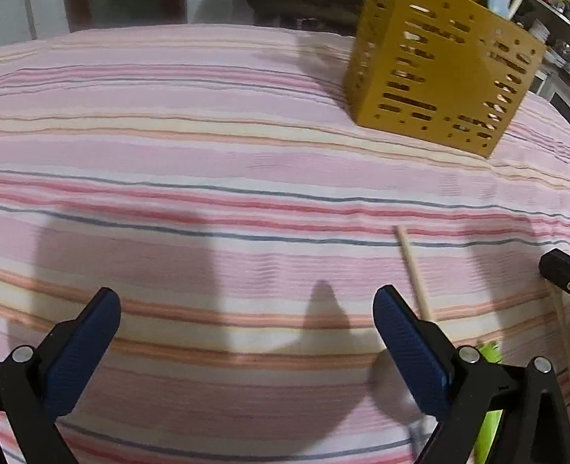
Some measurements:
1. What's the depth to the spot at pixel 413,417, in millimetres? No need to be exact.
118 mm
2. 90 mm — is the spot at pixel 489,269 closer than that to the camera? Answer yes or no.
no
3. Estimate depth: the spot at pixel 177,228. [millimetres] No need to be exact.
153 mm
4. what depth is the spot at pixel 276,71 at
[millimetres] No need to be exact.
254 mm
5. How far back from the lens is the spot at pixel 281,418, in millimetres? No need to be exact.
112 mm
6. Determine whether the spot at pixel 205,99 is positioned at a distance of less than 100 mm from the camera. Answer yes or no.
no
